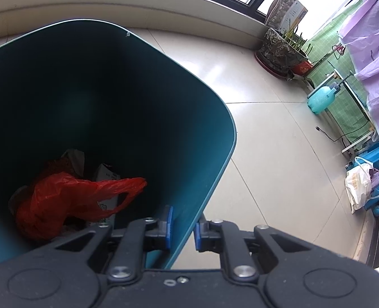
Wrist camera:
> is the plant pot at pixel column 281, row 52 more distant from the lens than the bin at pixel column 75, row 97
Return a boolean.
true
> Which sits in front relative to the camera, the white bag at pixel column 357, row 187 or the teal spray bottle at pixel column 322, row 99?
the white bag
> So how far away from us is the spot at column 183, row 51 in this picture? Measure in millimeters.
751 mm
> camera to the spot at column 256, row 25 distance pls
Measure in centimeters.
98.8 cm
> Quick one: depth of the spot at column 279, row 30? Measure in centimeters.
112.4 cm
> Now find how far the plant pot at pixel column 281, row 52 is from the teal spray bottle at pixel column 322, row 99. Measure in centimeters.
38.5 cm
